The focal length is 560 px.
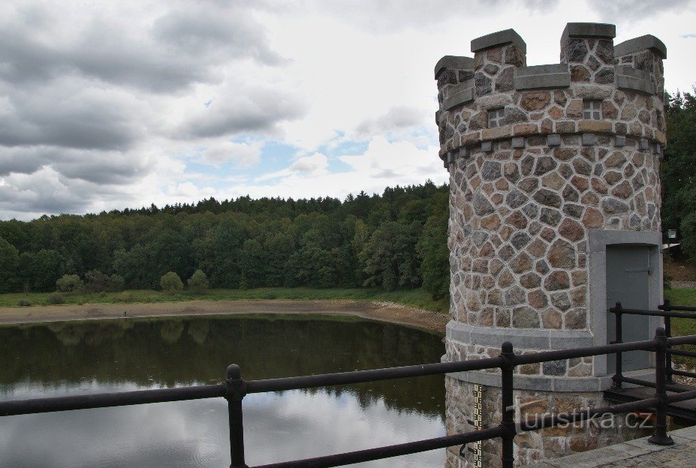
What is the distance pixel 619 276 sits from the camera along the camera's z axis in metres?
5.42

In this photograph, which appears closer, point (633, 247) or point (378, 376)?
point (378, 376)

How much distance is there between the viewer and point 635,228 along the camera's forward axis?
17.5 ft

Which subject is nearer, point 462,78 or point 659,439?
point 659,439

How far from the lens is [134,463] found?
1259 centimetres

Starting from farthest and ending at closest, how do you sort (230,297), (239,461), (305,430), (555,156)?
(230,297)
(305,430)
(555,156)
(239,461)

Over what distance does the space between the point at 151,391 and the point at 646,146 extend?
513 cm

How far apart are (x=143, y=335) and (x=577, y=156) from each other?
33.3 m

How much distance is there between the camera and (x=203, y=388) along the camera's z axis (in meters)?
2.17

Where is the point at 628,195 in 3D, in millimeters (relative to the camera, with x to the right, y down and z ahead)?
(2640, -363, 5289)

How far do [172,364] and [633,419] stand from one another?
21.7 metres

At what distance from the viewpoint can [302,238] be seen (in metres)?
62.5

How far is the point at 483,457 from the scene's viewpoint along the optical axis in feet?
17.6

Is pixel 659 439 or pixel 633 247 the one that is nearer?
pixel 659 439

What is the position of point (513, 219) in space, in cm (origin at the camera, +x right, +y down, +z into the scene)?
(155, -14, 528)

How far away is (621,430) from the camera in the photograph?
5.13m

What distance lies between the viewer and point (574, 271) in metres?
5.11

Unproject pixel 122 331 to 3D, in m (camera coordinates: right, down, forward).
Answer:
(-14.88, 6.42, 36.83)

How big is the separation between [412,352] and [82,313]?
32.6m

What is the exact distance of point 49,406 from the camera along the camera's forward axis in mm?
2006

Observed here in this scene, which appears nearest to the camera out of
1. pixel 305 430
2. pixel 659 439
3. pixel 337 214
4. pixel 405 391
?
pixel 659 439

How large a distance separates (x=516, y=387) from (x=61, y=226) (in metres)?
73.5

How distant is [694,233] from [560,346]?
27.1 meters
